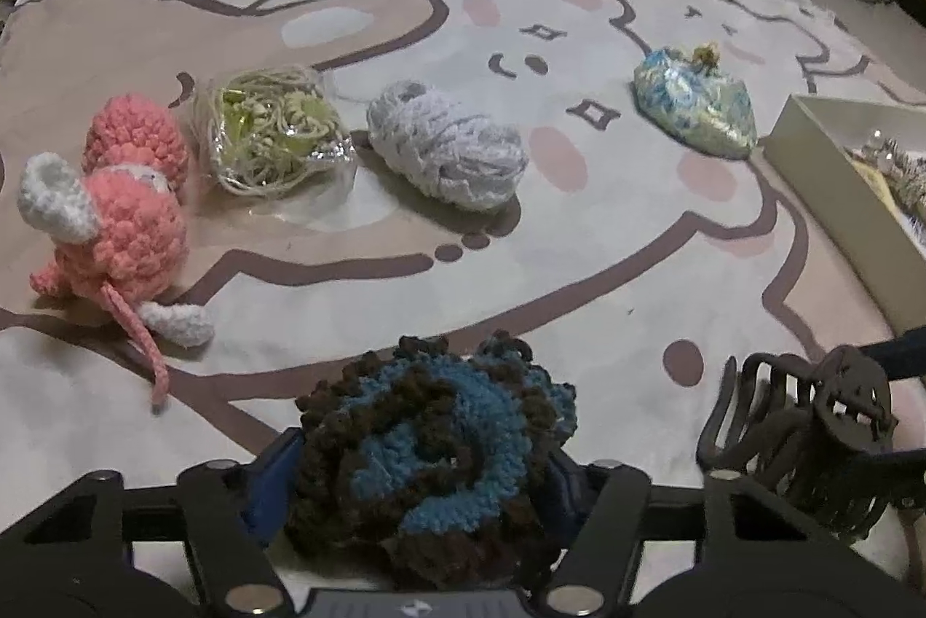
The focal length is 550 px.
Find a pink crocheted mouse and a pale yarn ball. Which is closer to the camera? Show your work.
Pink crocheted mouse: at (118, 213), depth ≈ 16.4 cm
Pale yarn ball: at (449, 146), depth ≈ 22.4 cm
Comparison: 16.4 < 22.4
Answer: pink crocheted mouse
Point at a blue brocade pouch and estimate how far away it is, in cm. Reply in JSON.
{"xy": [695, 98], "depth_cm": 28.5}
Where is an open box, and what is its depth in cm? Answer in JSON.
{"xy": [853, 189], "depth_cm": 23.6}
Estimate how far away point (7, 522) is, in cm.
14.0
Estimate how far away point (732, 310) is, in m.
0.222
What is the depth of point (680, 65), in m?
0.294
